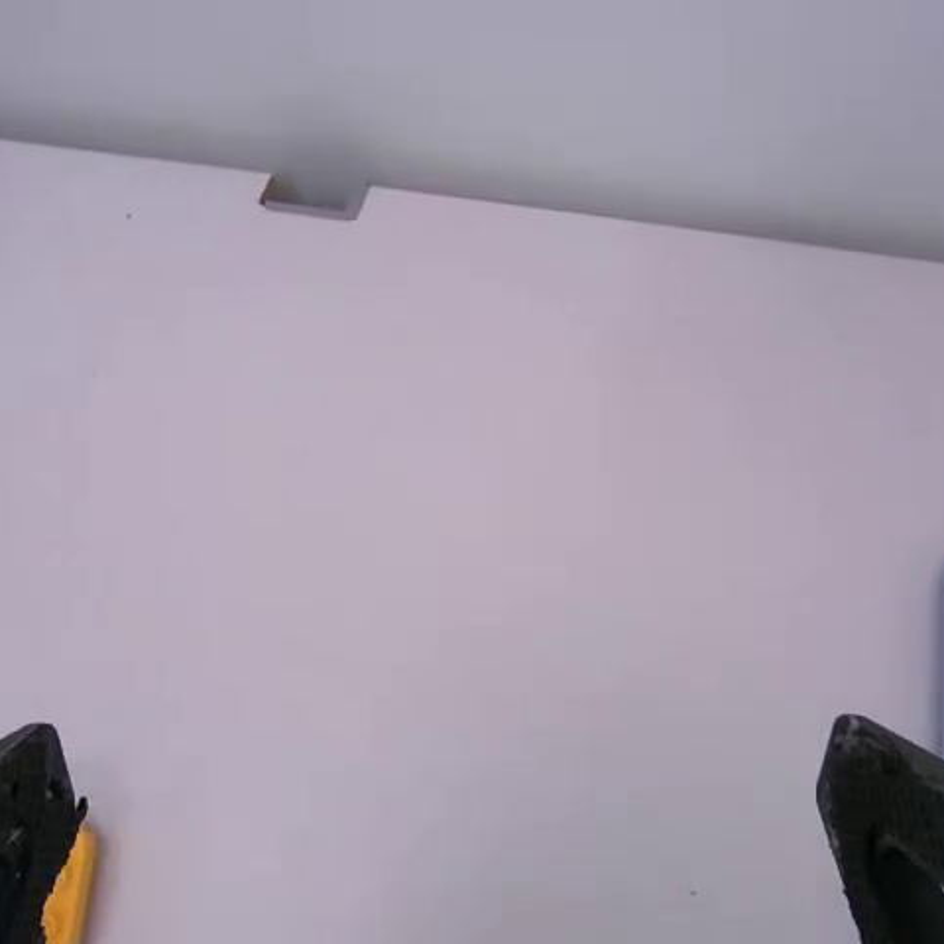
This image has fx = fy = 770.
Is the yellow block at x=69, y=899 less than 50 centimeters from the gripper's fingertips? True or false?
True.
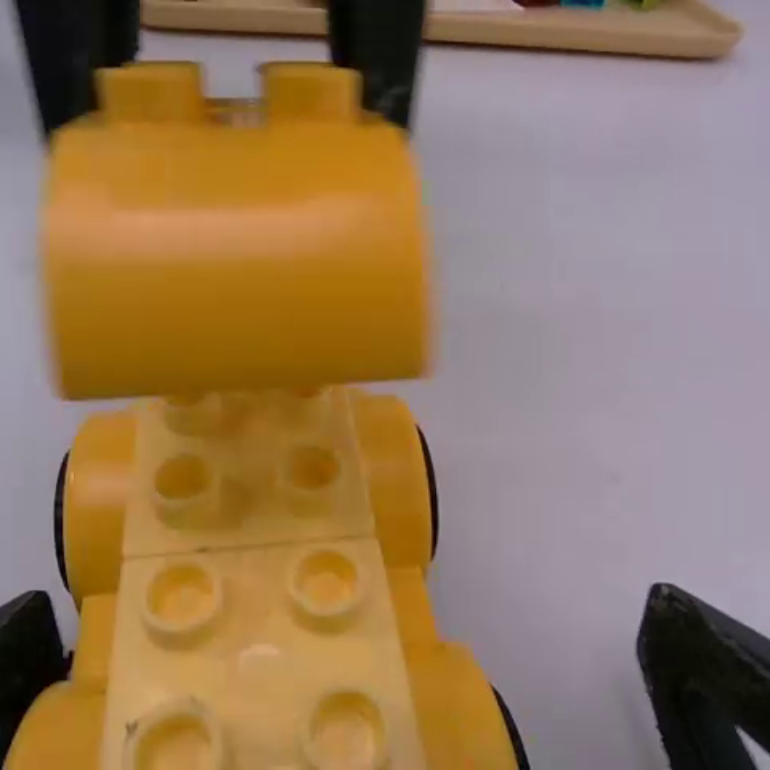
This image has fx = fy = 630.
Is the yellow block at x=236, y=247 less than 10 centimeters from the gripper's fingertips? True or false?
True.
